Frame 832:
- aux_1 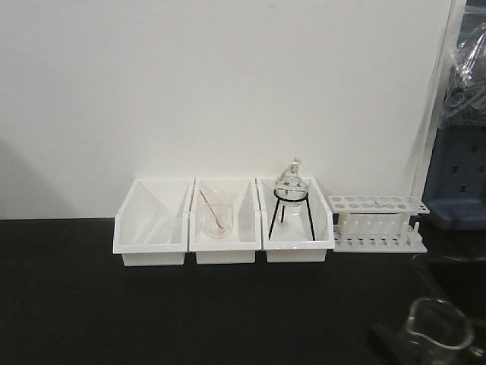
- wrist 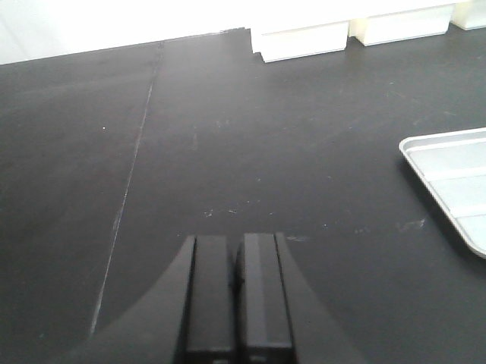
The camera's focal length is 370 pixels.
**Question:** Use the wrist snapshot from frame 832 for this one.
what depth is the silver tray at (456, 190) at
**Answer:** 306 millimetres

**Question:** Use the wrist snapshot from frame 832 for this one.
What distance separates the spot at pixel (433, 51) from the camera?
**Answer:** 537 millimetres

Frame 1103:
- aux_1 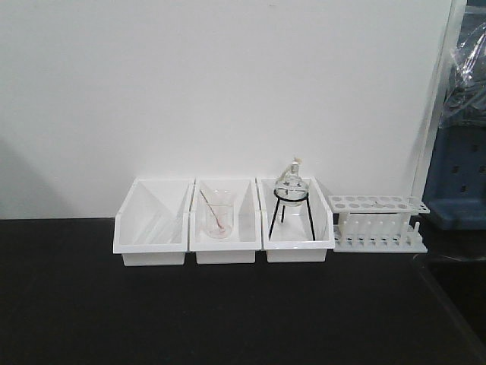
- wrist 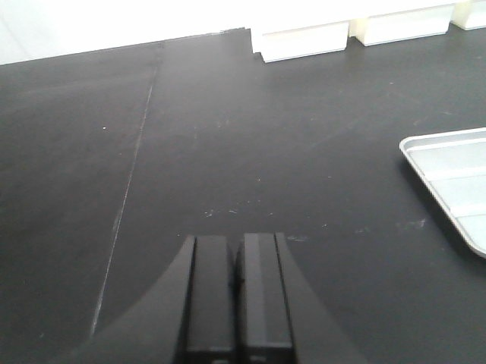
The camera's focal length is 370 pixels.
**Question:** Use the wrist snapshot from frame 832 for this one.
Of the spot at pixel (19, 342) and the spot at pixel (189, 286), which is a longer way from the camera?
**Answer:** the spot at pixel (19, 342)

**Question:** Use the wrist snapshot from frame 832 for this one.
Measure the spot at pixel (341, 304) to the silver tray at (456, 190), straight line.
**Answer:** 145 millimetres

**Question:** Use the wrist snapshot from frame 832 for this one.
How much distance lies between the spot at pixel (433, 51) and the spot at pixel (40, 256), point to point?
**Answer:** 550 millimetres

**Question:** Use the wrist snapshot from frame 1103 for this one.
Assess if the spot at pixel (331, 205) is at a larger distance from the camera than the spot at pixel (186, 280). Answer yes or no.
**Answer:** yes

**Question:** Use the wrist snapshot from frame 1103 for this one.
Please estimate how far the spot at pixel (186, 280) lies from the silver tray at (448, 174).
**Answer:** 305 millimetres

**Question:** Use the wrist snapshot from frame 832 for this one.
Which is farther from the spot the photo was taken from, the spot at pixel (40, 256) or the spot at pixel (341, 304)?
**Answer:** the spot at pixel (40, 256)

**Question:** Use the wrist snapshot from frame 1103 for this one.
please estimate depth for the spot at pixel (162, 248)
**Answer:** 302 millimetres

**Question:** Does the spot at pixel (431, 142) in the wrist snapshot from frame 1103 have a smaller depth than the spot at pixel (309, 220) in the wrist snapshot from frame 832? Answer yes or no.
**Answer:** no

